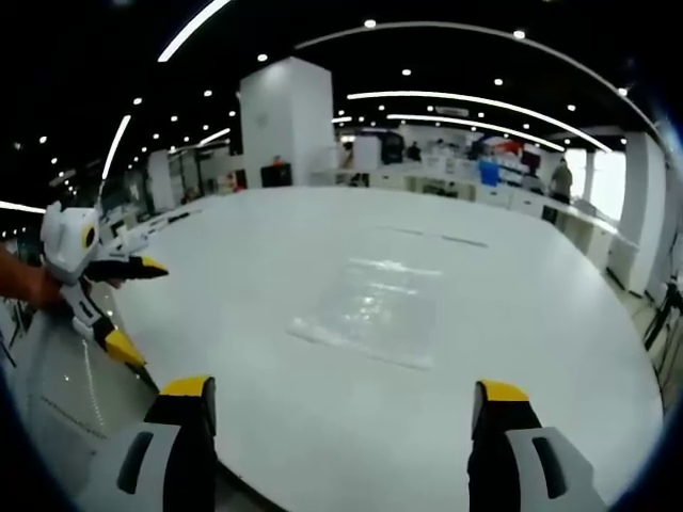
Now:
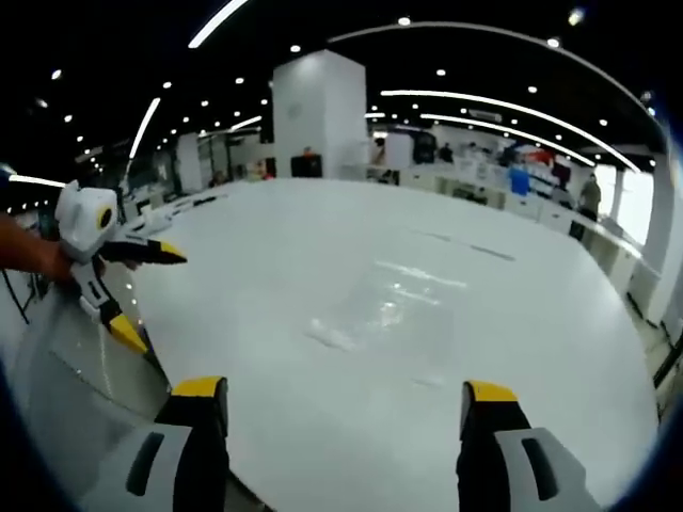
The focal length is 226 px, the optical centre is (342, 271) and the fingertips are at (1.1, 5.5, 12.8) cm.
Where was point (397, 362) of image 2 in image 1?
[381, 352]
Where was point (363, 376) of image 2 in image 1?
[349, 367]
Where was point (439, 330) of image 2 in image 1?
[419, 318]
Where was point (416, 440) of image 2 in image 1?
[411, 427]
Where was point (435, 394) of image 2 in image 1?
[423, 379]
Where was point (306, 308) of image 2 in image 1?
[287, 309]
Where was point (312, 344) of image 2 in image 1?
[295, 341]
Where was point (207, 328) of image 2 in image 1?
[192, 337]
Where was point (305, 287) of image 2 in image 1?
[284, 289]
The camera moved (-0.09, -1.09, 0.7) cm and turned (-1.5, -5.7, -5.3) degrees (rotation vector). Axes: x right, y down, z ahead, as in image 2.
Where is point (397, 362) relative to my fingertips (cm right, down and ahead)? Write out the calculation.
Match in image 1: (381, 352)
Lens distortion: too large to triangulate
Depth ≈ 21.9 cm
Right of the camera ≈ 5.7 cm
Down from the camera ≈ 9.6 cm
From the fingertips = (right, down, depth) - fingertips = (5.7, 9.6, 21.9) - (1.1, 5.5, 12.8) = (4.6, 4.1, 9.1) cm
If I closed now, would that point be between the fingertips? no
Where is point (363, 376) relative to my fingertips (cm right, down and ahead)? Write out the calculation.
Match in image 1: (349, 367)
Lens distortion: too large to triangulate
Depth ≈ 20.6 cm
Right of the camera ≈ 2.1 cm
Down from the camera ≈ 10.4 cm
From the fingertips = (right, down, depth) - fingertips = (2.1, 10.4, 20.6) - (1.1, 5.5, 12.8) = (1.0, 4.9, 7.8) cm
If I closed now, would that point be between the fingertips? no
